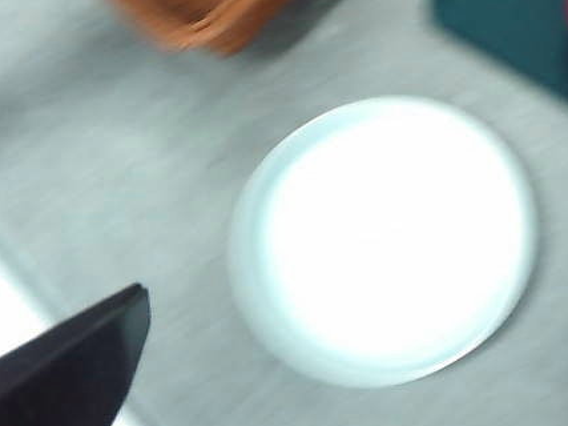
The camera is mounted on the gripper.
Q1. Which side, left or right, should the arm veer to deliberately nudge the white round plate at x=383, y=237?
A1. Right

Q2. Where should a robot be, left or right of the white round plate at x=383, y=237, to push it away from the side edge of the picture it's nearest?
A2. Right

